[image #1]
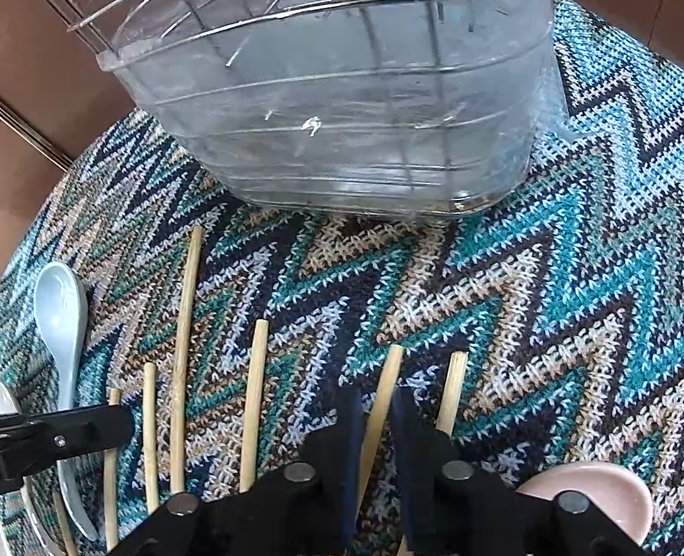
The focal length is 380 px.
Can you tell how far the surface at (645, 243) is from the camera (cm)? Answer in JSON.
{"result_cm": 11.3}
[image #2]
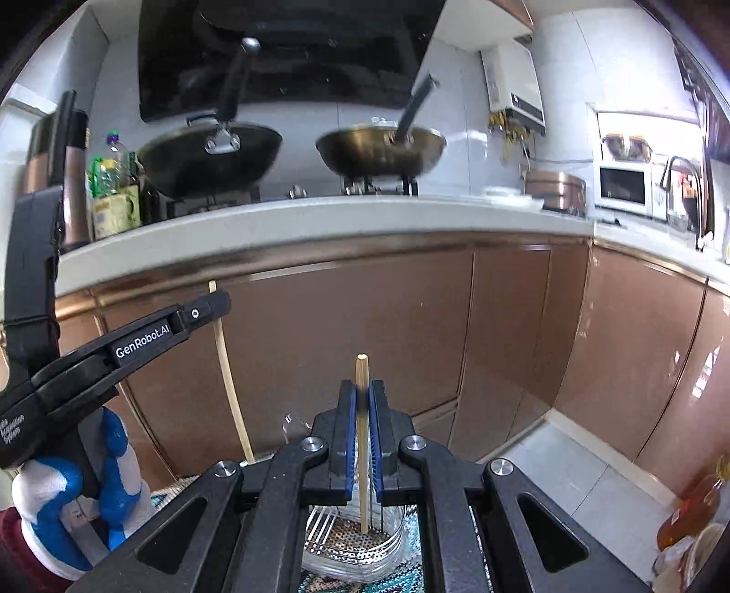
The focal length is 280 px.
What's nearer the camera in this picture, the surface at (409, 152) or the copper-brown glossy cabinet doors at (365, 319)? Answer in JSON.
{"result": "copper-brown glossy cabinet doors at (365, 319)"}
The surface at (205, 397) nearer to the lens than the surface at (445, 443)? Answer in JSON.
{"result": true}
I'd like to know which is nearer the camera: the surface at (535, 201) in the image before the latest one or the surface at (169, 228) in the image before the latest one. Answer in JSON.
{"result": "surface at (535, 201) in the image before the latest one"}
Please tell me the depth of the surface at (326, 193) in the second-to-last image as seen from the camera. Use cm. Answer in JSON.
{"result_cm": 13.6}
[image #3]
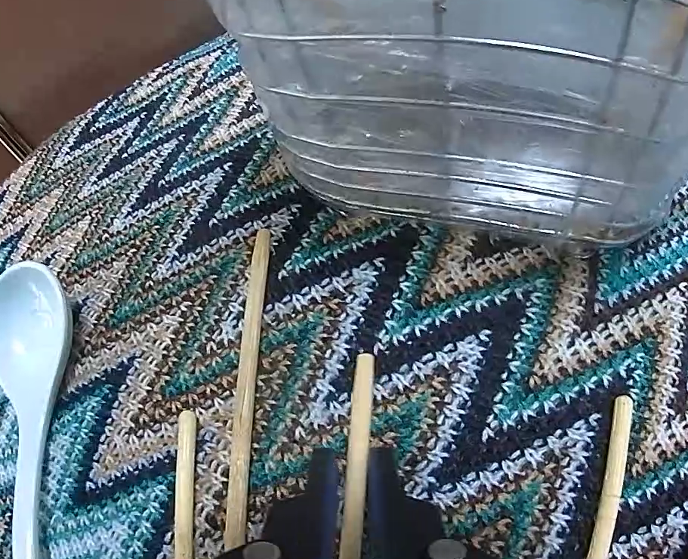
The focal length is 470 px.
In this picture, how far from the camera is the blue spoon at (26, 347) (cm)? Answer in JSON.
{"result_cm": 14.5}
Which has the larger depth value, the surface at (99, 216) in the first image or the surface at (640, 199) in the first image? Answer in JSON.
{"result": "surface at (99, 216) in the first image"}
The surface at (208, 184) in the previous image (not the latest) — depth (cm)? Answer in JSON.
{"result_cm": 43.5}
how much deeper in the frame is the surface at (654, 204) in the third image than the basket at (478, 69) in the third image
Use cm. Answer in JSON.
{"result_cm": 2.4}
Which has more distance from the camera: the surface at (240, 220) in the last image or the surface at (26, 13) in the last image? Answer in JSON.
{"result": "surface at (26, 13) in the last image"}
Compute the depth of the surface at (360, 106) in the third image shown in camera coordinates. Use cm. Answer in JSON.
{"result_cm": 11.3}
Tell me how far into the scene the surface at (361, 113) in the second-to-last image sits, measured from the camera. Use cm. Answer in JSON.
{"result_cm": 79.0}
